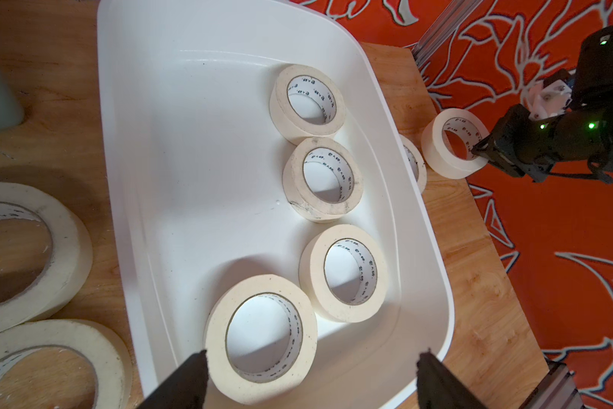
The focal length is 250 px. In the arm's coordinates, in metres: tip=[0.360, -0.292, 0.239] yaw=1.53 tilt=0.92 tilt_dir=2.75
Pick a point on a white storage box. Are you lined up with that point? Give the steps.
White storage box: pixel (197, 157)
Going straight down, the gripper lands at: (226, 340)
Offset right in the picture ≈ -0.059 m
Offset up in the picture ≈ 0.199 m
Picture right, in the arm's axes = (cos(yaw), sin(yaw)) = (cos(1.53), sin(1.53)) = (0.041, 0.999)
Picture up, in the arm's axes = (-sin(yaw), cos(yaw)) = (-0.999, 0.041)
Move = offset right * picture right + offset up * picture up = -0.059 * (0.041, 0.999) + 0.199 * (-0.999, 0.041) = (-0.201, -0.051) m
New position = tip + move = (0.360, -0.292) + (-0.201, -0.051) = (0.159, -0.343) m
Length of the move = sqrt((-0.201)^2 + (-0.051)^2) = 0.207 m
Lined up (within 0.02 m)? 0.207 >= 0.02, so no
